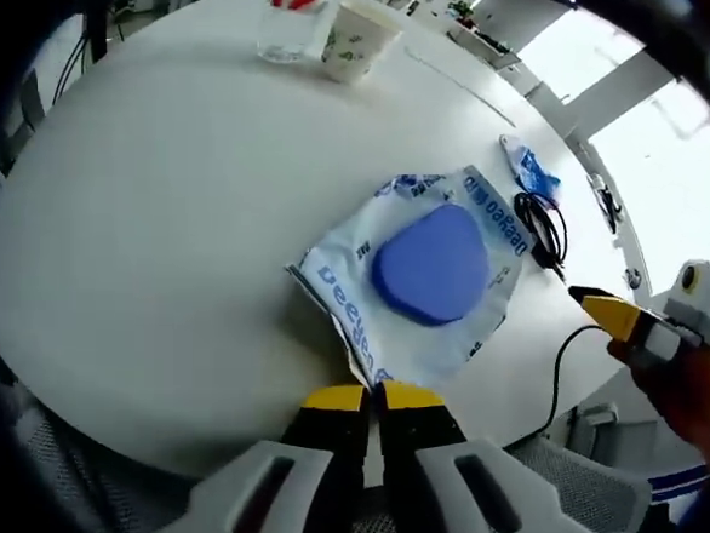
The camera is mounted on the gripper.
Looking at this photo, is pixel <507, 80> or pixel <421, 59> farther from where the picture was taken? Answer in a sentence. I think pixel <507, 80>.
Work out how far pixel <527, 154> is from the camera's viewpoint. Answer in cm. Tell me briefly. 29.6 cm or so.
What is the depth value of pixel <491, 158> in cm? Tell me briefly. 28.7 cm or so.
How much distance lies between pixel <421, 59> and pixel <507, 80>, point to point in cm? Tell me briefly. 305.6 cm or so.
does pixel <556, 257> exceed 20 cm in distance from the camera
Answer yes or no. Yes
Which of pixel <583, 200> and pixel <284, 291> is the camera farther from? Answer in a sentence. Pixel <583, 200> is further away.
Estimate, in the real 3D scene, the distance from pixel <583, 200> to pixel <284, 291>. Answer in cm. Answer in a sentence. That's roughly 91.7 cm.
